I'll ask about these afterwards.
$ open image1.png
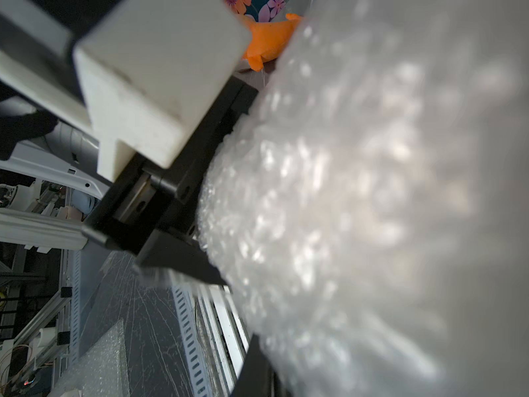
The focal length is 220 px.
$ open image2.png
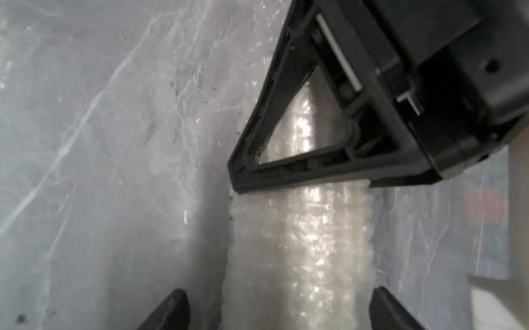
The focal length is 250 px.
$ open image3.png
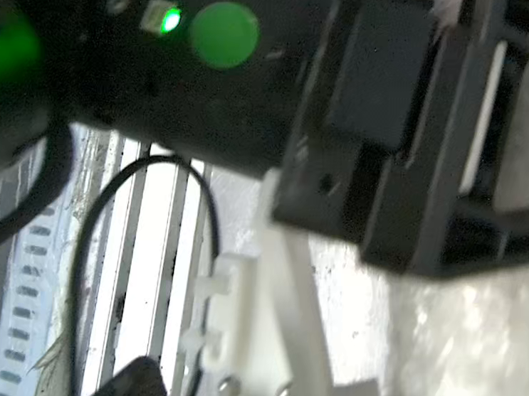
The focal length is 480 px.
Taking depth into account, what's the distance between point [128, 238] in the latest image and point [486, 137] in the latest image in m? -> Around 0.247 meters, point to point.
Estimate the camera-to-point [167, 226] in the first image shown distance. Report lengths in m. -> It's 0.113 meters away.
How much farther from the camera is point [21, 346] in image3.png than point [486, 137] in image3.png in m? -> Point [21, 346] in image3.png is farther by 0.240 meters.
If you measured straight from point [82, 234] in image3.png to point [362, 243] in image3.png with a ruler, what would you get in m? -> That's roughly 0.255 meters.
